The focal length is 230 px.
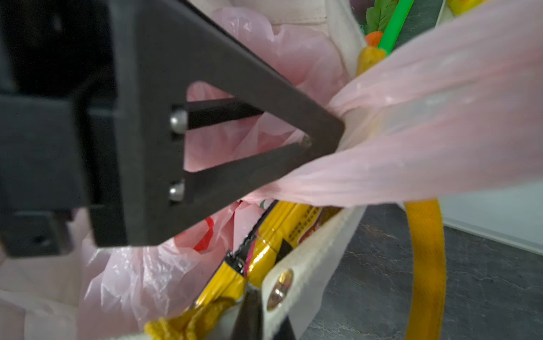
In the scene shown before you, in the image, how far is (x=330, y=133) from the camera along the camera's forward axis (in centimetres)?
9.5

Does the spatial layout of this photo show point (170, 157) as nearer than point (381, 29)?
Yes

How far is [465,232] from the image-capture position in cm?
23.9

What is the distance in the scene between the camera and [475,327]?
208 millimetres

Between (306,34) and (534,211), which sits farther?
(534,211)

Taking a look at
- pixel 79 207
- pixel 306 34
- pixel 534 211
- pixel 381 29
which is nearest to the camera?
pixel 79 207

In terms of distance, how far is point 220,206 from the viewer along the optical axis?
0.08m

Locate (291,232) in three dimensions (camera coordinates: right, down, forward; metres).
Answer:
(0.008, 0.024, 0.096)

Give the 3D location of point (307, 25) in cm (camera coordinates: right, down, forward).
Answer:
(2.2, -8.3, 14.5)

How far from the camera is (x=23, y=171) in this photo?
47mm

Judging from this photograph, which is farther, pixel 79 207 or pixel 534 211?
pixel 534 211

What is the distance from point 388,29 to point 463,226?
0.690ft

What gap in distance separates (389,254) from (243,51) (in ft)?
0.85

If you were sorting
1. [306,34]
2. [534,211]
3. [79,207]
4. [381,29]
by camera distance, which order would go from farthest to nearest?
1. [381,29]
2. [534,211]
3. [306,34]
4. [79,207]

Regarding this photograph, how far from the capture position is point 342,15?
0.12 m

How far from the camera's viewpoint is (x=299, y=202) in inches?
3.76

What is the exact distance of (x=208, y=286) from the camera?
0.09m

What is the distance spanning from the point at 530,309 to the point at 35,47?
32.7 cm

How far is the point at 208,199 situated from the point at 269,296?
0.120 feet

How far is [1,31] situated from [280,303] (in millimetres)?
86

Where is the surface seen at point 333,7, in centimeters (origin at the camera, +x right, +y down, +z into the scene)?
(3.3, -8.2, 12.8)

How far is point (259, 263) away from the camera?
0.09 m

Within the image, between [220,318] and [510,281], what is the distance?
26.1 centimetres
